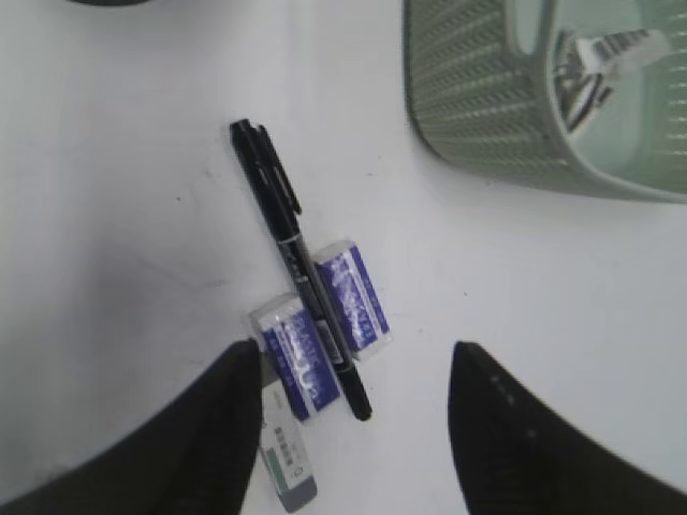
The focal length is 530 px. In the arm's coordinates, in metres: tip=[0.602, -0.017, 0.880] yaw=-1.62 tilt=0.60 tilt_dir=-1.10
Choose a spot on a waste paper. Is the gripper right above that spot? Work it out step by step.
Waste paper: at (596, 60)
Going straight down, the gripper lands at: (208, 302)
Offset right in the picture ≈ 0.196 m
Offset up in the picture ≈ 0.116 m
Picture right, in the arm's axes = (cos(yaw), sin(yaw)) = (cos(-1.62), sin(-1.62)) = (-0.049, -0.999)
Picture up, in the arm's axes = (-sin(yaw), cos(yaw)) = (0.999, -0.049)
Move = offset right × picture right + offset up × picture up = 0.196 × (-0.049, -0.999) + 0.116 × (0.999, -0.049) = (0.106, -0.201) m
Target = tip + move = (0.602, -0.017) + (0.106, -0.201) = (0.708, -0.218) m
Length of the move = √(0.106² + (-0.201)²) = 0.227 m
Lined up (within 0.02 m)? 0.227 ≥ 0.02, so no
